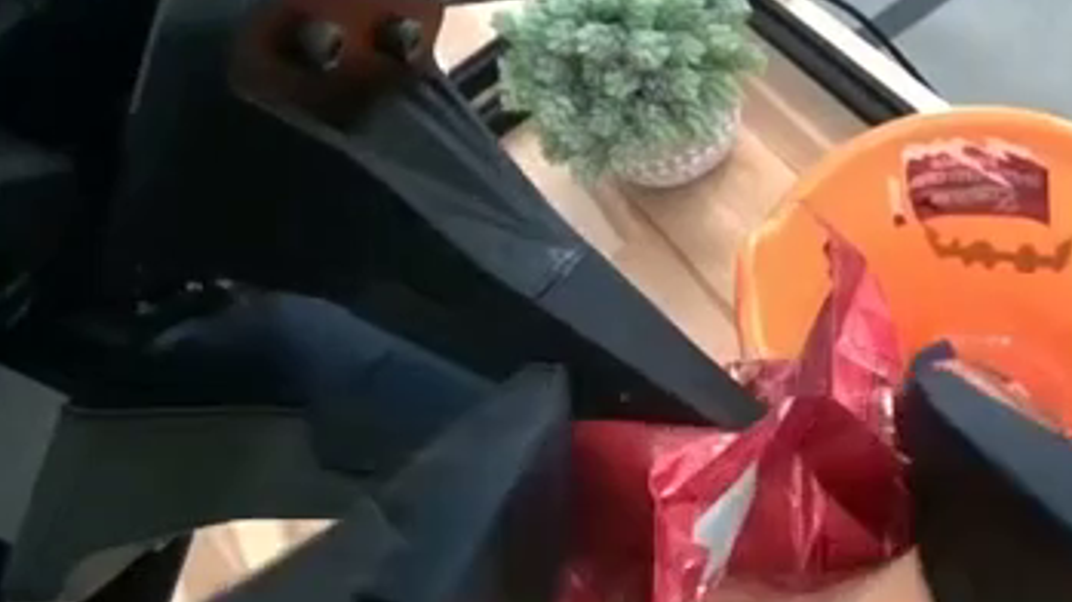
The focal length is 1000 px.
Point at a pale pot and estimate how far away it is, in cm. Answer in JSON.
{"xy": [686, 164], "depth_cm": 59.0}
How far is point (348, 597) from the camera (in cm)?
6.0
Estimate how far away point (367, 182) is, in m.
0.104
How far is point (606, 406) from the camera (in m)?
0.111
